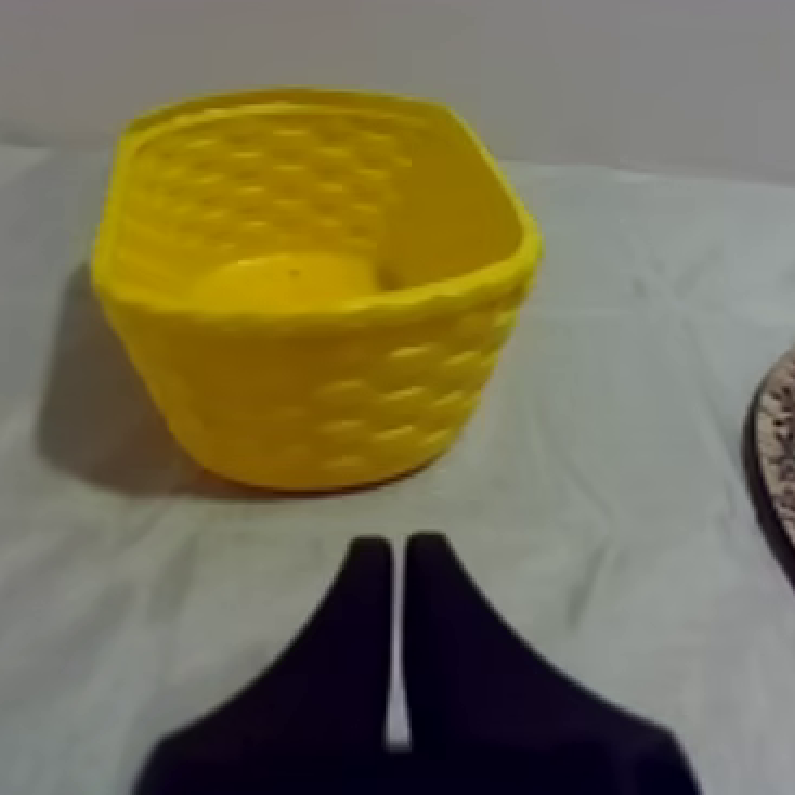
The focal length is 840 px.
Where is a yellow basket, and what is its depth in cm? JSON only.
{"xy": [319, 241], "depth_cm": 53.8}
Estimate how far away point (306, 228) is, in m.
0.533
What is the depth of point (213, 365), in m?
0.323
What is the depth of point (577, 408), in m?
0.446
